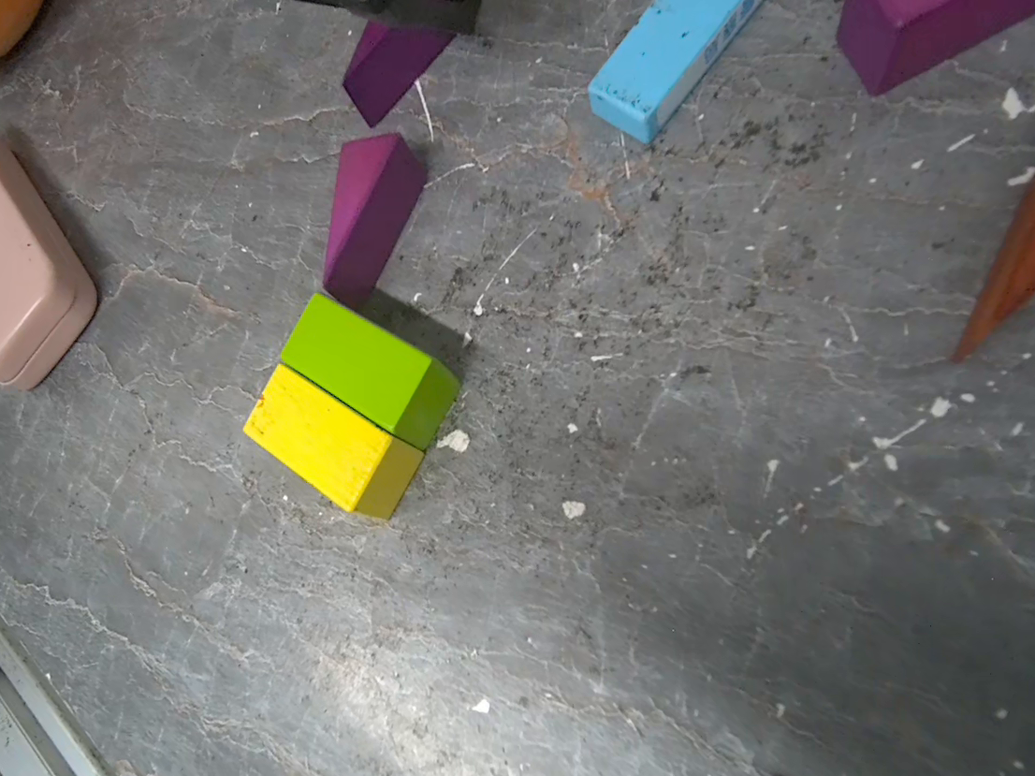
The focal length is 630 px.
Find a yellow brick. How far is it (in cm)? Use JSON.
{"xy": [338, 450], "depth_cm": 22.7}
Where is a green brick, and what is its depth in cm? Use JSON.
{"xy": [343, 353], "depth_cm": 23.4}
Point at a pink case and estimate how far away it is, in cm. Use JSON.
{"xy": [13, 291], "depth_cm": 31.1}
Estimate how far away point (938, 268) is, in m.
0.197
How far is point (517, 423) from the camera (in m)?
0.236
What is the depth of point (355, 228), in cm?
24.4
